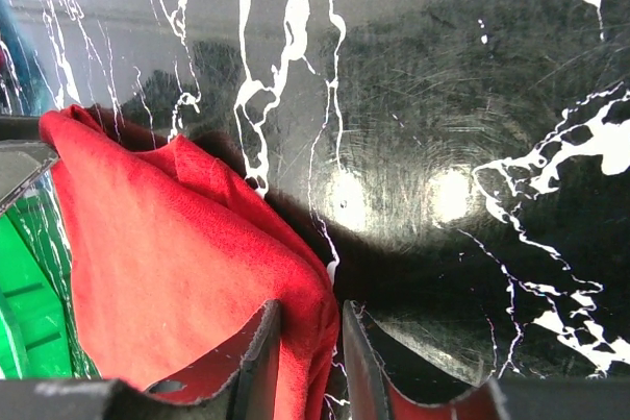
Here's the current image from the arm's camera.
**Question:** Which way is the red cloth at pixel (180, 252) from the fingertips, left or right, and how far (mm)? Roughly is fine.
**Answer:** 60 left

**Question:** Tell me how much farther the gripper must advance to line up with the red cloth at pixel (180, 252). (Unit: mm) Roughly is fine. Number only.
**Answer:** 40

